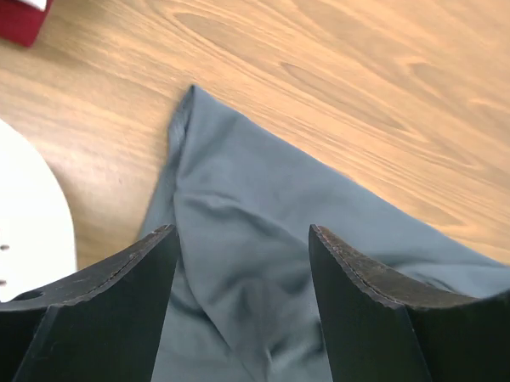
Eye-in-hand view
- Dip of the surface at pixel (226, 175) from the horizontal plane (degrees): 5 deg
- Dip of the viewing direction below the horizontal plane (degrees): 67 deg
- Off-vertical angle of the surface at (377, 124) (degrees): 90 deg
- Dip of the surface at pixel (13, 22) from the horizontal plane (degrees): 47 deg
